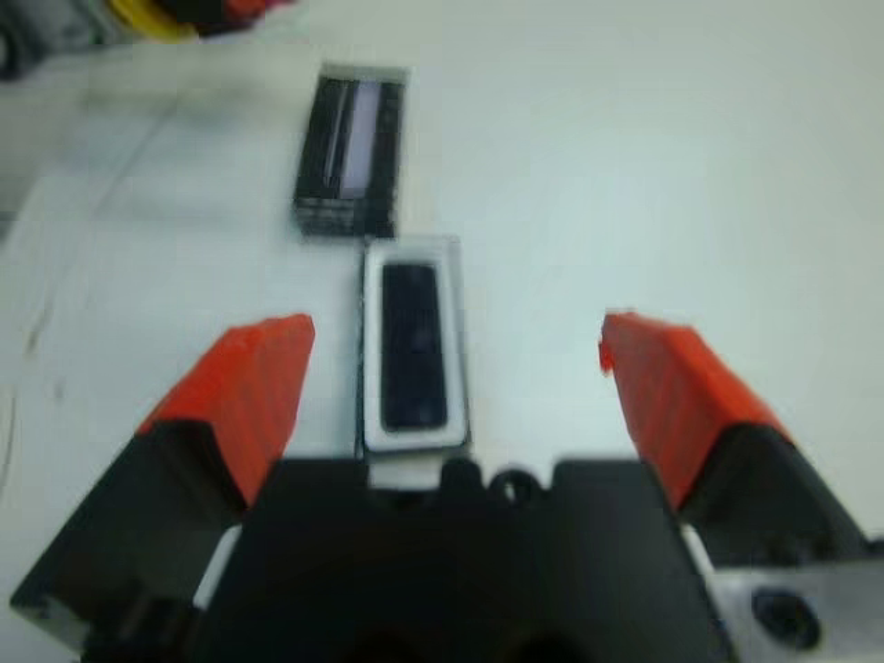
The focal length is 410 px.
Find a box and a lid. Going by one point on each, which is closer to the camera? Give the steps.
Box: pixel (370, 362), depth ≈ 17.9 cm
Lid: pixel (352, 151), depth ≈ 22.1 cm
Compare the depths: 17.9 < 22.1
Answer: box
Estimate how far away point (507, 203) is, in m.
0.242
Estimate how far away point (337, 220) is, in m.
0.217
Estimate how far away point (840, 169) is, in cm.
26.7
